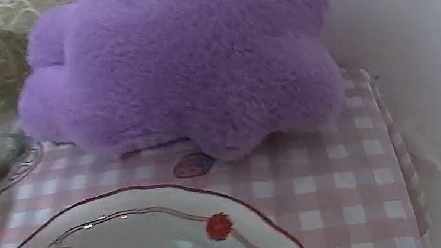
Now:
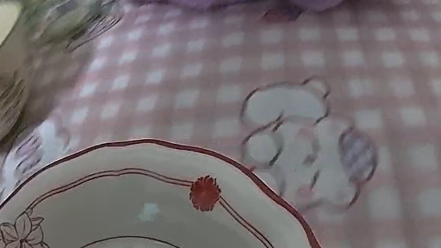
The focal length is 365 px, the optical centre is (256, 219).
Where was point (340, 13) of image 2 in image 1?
[257, 158]
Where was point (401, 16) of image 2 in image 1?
[326, 155]
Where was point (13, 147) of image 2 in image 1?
out of view
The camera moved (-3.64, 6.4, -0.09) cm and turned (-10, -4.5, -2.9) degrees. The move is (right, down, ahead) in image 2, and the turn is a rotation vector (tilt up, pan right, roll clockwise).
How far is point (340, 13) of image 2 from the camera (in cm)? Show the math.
In image 1: (257, 158)
Lens distortion: too large to triangulate
Depth by eye ≈ 21.4 cm
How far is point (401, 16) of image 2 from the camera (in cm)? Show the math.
In image 1: (326, 155)
Lens distortion: too large to triangulate
Depth by eye ≈ 20.7 cm
